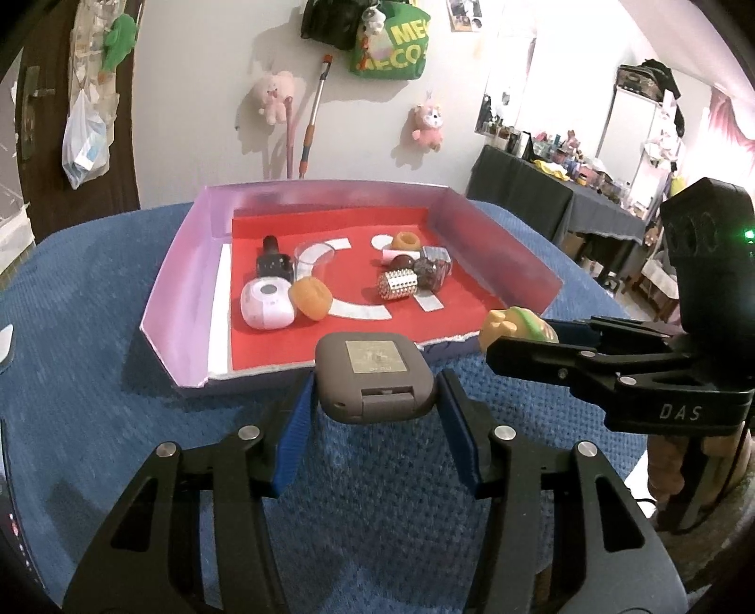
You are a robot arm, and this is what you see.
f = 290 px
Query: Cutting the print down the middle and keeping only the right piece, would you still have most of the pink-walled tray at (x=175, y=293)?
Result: No.
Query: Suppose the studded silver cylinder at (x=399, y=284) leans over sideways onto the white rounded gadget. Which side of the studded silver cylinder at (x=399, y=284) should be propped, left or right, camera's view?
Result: Left.
